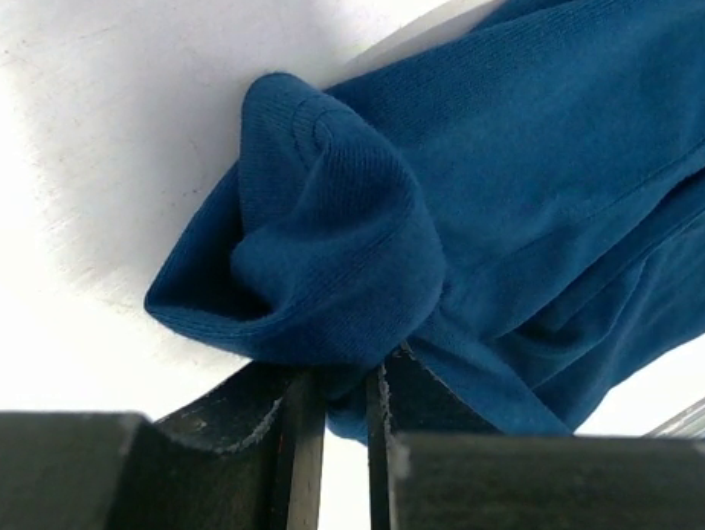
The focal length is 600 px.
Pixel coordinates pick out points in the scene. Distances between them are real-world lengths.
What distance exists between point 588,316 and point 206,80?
0.466 ft

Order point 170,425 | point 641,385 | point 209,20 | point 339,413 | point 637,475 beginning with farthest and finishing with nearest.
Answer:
point 641,385
point 339,413
point 209,20
point 170,425
point 637,475

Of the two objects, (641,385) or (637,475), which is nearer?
(637,475)

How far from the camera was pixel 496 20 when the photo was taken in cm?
11.5

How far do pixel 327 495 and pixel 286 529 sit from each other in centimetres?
5.3

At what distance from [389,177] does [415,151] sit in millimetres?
21

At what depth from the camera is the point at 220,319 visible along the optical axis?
11.7 cm

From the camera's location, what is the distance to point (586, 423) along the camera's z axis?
0.983 feet

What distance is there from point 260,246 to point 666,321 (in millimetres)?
186

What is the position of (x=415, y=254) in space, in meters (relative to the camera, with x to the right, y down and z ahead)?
(0.012, -0.002, 0.108)

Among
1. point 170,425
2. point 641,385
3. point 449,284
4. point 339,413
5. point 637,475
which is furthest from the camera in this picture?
point 641,385

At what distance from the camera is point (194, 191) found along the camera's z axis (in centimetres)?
11.9

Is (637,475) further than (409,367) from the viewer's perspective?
No

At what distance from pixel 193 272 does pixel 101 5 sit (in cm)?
5.3

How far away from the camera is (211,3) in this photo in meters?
0.10

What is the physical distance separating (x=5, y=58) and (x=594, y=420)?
0.966ft

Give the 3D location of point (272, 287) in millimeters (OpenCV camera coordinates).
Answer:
(-15, 4, 112)

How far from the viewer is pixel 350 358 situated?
11.1cm

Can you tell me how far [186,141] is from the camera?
11.0cm

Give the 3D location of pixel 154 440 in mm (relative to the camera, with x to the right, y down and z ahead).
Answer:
(-12, 11, 37)

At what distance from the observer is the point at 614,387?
256 millimetres

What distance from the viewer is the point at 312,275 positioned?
0.344ft

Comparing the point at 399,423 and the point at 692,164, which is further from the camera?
the point at 692,164
